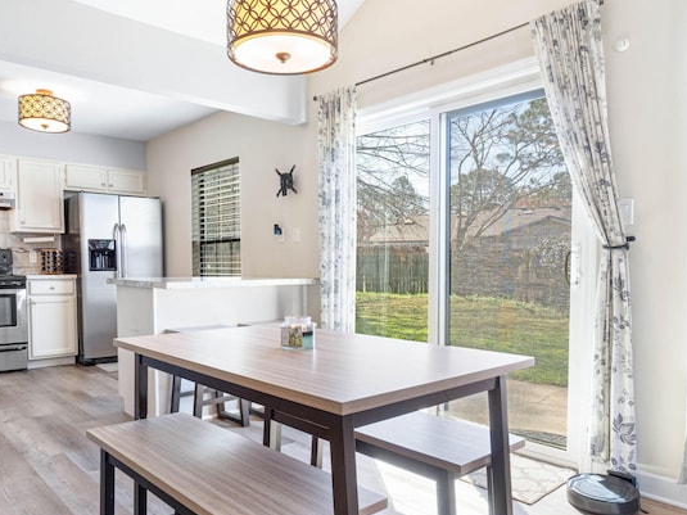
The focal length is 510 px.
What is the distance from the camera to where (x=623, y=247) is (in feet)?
7.87

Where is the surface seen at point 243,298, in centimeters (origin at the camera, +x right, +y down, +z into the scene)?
(-75, 31, 381)

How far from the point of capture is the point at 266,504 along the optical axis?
1.33 meters

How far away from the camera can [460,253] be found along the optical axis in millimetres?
3211

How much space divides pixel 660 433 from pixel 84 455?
9.65 feet

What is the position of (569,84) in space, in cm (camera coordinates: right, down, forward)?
(108, -83, 250)

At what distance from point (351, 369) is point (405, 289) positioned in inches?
79.4

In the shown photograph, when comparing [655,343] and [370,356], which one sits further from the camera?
[655,343]

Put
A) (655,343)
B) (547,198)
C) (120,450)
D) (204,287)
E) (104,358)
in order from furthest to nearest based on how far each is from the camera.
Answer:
1. (104,358)
2. (204,287)
3. (547,198)
4. (655,343)
5. (120,450)

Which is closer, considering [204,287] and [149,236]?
[204,287]

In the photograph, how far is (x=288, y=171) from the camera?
14.2 ft

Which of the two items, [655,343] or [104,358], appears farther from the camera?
[104,358]

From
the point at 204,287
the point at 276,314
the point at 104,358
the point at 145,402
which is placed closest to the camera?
the point at 145,402

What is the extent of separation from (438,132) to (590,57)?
3.29 feet

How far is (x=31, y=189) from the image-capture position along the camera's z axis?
5286 millimetres

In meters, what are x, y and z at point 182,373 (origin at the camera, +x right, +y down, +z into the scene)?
(-0.55, 0.40, 1.74)

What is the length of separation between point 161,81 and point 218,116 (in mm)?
1823

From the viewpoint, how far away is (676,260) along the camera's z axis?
91.2 inches

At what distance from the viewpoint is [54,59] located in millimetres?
2858

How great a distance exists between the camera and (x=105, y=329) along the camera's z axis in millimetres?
5321

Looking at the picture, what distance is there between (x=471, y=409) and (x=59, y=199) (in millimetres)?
4761

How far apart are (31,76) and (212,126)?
168 cm

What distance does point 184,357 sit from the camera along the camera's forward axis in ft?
5.52
